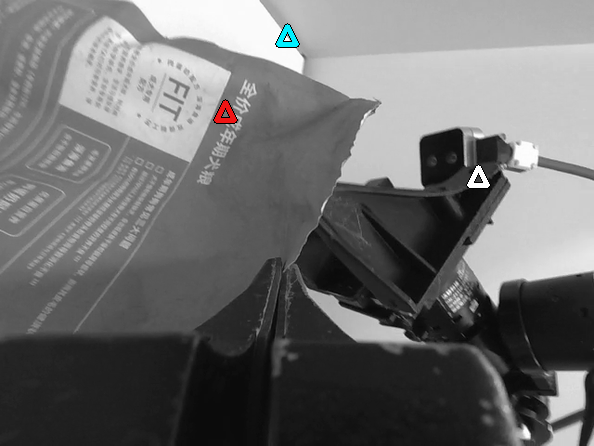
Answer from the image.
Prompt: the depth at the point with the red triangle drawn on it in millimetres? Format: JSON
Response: {"result_mm": 192}

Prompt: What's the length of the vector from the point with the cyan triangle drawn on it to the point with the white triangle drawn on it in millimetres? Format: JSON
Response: {"result_mm": 784}

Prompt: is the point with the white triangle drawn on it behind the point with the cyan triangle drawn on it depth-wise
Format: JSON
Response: {"result": false}

